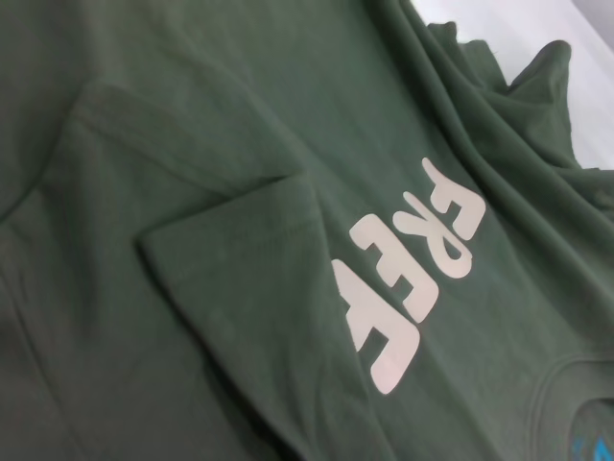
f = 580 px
Operator: Judging by depth only, is the point at (66, 252) nearer to the viewer than the point at (360, 167)? (yes/no)
Robot: Yes.
Operator: Range to the point at (150, 32)? In centimeters, please. Round it. Don't use digits.
Robot: Twenty-six centimetres.
Operator: In this picture, how far from the camera is the point at (158, 124)? In centimeters, please. Round it. Don't use digits.
Robot: Twenty-three centimetres.
